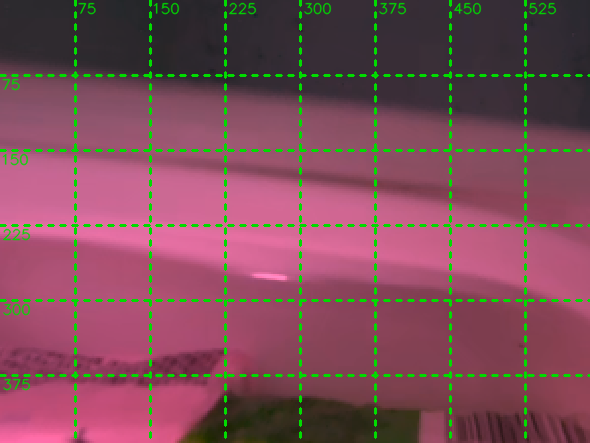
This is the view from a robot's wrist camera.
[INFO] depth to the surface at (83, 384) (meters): 0.11
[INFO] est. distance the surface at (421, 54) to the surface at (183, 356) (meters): 0.07
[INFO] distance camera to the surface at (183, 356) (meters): 0.12
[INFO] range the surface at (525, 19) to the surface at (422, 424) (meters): 0.07
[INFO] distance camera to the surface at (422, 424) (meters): 0.09
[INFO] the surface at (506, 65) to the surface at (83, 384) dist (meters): 0.09
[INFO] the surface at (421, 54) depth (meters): 0.11
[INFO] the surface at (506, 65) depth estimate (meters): 0.11
